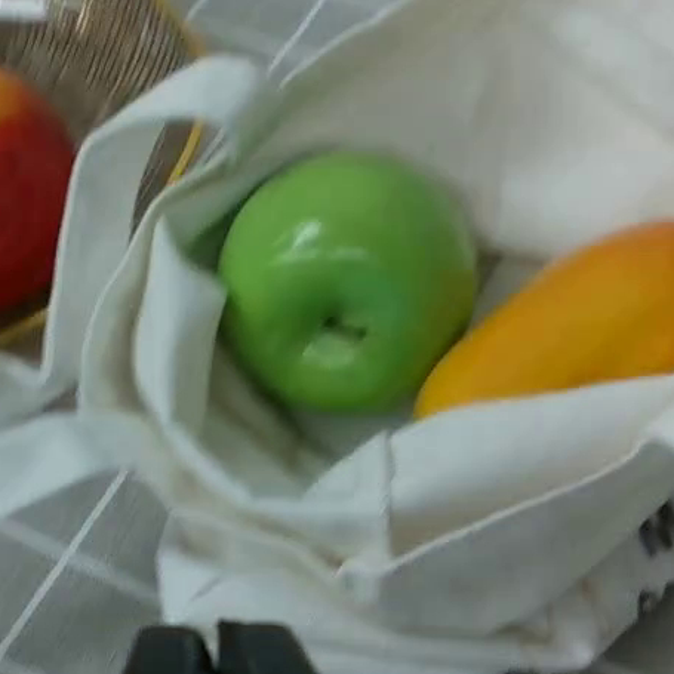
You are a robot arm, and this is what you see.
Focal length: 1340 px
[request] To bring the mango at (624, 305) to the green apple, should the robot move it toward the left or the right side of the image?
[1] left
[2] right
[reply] [1]
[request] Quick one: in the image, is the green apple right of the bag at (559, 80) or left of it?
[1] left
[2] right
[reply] [1]
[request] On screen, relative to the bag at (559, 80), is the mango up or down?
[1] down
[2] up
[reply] [1]
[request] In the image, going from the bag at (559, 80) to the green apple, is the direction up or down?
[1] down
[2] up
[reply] [1]
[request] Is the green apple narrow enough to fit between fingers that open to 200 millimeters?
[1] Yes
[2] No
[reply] [1]
